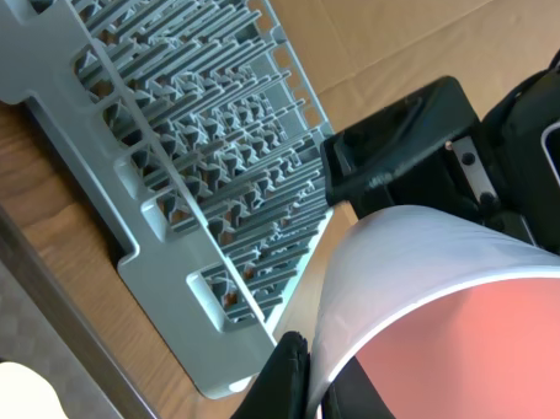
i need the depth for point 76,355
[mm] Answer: Estimated at 302 mm.
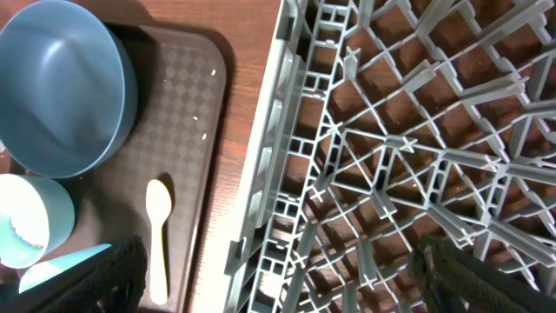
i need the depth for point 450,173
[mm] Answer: Estimated at 263 mm.
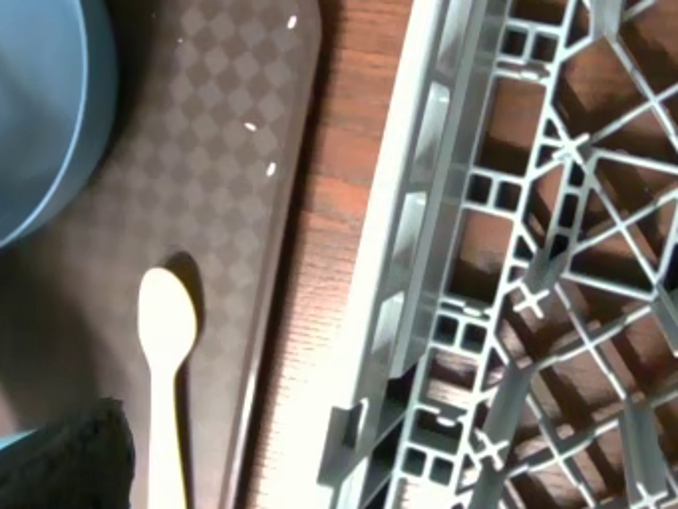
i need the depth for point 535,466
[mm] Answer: Estimated at 290 mm.
